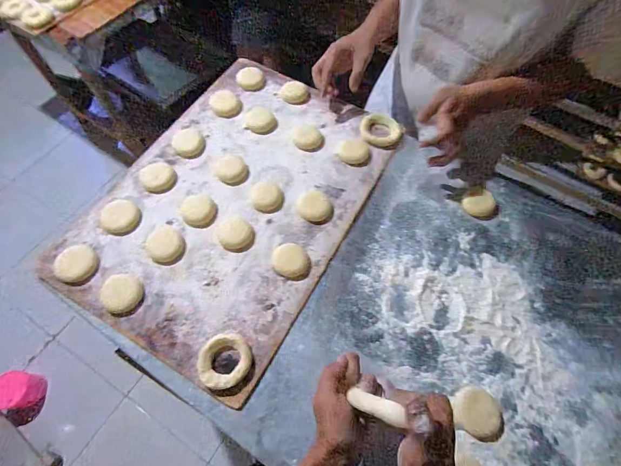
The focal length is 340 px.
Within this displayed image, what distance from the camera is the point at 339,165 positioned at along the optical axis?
0.668 m

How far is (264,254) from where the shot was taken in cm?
57.1

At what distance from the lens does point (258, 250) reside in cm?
57.5

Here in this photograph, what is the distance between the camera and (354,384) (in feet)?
1.262

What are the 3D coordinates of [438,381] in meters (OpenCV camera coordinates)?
(0.186, 0.217, 0.500)

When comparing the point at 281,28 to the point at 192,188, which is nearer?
the point at 192,188

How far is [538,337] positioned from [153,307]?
23.55 inches

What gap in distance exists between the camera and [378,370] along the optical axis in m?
0.500

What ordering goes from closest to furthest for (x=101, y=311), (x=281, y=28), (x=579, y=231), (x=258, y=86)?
(x=101, y=311) → (x=579, y=231) → (x=258, y=86) → (x=281, y=28)

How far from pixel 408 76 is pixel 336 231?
1.294 feet

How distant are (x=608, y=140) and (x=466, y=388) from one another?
466mm

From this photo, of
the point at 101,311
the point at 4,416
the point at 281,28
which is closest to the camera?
the point at 101,311

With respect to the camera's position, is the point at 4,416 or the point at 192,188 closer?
the point at 192,188

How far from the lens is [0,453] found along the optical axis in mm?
1126

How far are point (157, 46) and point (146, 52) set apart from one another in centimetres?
5.1

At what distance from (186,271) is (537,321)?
56.7cm

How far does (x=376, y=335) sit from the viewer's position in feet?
1.727

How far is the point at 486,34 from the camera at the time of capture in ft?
1.974

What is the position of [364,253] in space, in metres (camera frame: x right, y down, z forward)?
(0.092, 0.036, 0.592)

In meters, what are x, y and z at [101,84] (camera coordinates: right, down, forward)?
(-0.893, -0.632, 1.457)

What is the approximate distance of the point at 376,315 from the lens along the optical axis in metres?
0.540

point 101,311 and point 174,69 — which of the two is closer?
point 101,311

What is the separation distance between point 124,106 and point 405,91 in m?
1.386
